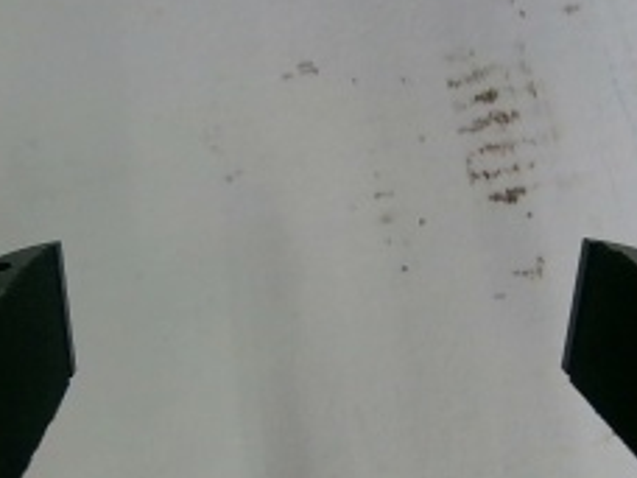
Input: Could you estimate how far pixel <493, 440> is from the camera?
A: 538 millimeters
B: 173 millimeters
C: 252 millimeters
D: 368 millimeters
Output: C
Input: For this image, determine the depth of pixel <345, 104>.
A: 441 millimeters
B: 268 millimeters
Output: B
Input: Give me the depth of pixel <521, 216>.
A: 496 millimeters
B: 270 millimeters
Output: B
Input: Report the depth value at pixel <202, 292>.
A: 504 millimeters
B: 247 millimeters
Output: B
Input: What's the distance from my viewpoint to pixel <104, 266>?
A: 244 millimeters
B: 131 millimeters
Output: A
Input: What's the distance from my viewpoint to pixel <294, 230>?
A: 256 millimeters
B: 146 millimeters
Output: A
Input: So how far away from us is pixel <518, 403> in this picture?
A: 256 millimeters
B: 150 millimeters
Output: A
